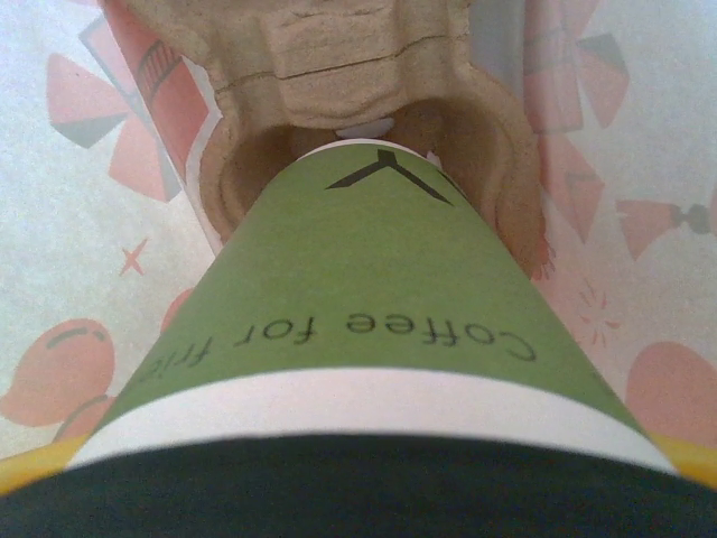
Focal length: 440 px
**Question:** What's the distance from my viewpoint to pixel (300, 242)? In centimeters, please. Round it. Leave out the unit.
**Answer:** 9

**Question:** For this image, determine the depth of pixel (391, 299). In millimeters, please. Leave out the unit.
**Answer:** 75

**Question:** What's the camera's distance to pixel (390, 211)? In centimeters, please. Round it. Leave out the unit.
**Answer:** 10

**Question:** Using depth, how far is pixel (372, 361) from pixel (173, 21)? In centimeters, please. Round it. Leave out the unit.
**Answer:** 13

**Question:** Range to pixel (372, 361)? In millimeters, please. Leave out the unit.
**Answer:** 63

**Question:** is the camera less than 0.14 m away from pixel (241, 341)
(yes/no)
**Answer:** Yes

